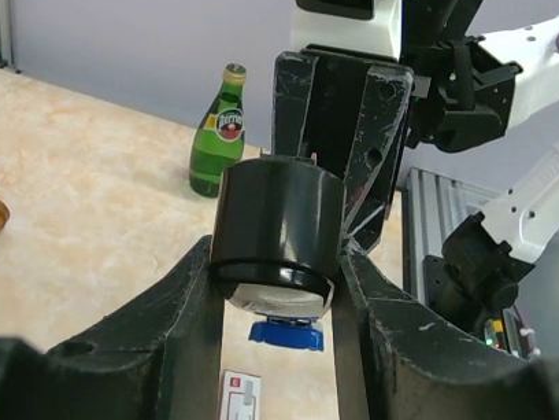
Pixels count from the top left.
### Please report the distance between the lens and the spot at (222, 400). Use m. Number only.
0.516

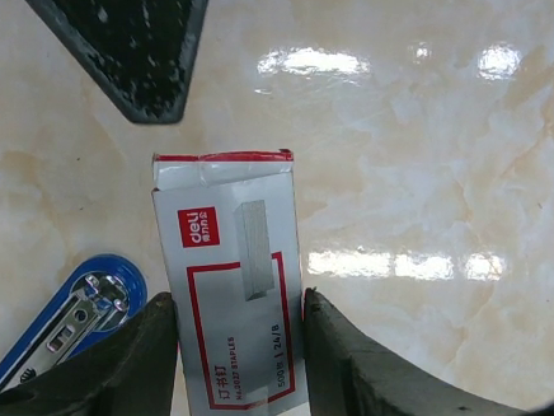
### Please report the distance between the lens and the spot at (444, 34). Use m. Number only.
0.234

